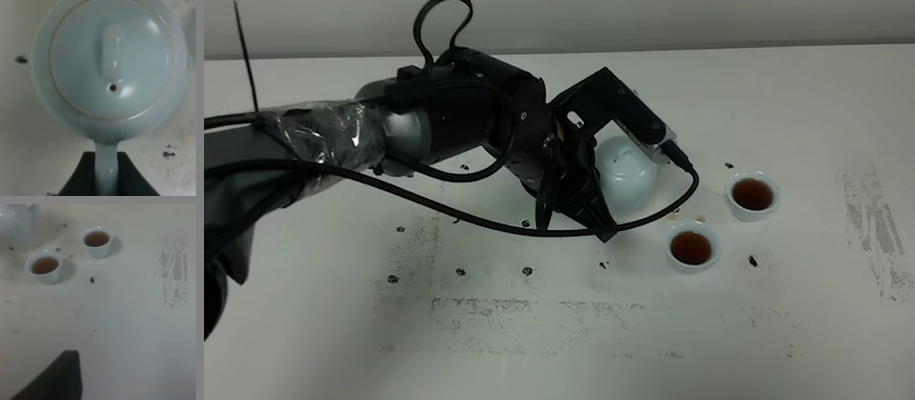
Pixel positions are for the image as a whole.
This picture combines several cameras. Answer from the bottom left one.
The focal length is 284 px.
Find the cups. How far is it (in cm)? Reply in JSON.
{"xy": [44, 266], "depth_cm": 47.3}
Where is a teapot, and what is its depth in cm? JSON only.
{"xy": [9, 215], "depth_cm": 42.4}
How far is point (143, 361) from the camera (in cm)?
39.6
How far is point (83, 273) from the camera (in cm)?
49.8
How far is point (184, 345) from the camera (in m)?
0.413
